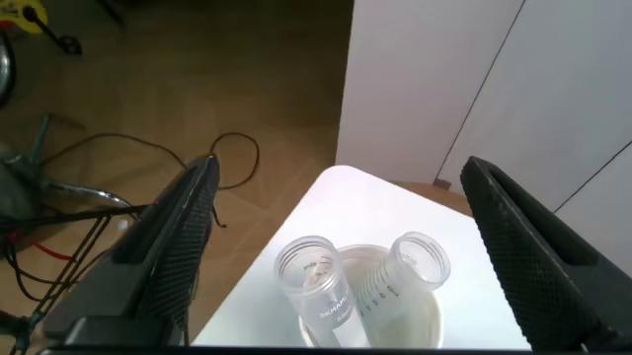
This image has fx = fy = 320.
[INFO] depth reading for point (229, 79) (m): 1.82
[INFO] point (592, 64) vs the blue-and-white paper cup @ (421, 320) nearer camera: blue-and-white paper cup @ (421, 320)
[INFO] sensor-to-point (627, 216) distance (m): 0.88
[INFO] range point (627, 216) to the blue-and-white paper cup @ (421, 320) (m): 1.08
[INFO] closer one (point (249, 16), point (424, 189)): point (424, 189)
